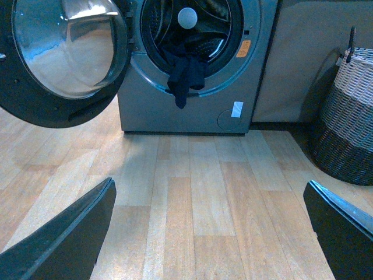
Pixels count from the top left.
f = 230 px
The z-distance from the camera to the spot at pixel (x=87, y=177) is 90.0 centimeters.
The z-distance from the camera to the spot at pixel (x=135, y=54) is 91.6 centimeters.
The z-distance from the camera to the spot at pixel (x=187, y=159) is 103.1 centimeters.
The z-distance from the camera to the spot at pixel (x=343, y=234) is 8.0 centimeters.
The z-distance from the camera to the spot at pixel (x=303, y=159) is 107.4 centimeters.
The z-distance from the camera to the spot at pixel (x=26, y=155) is 98.8 centimeters.
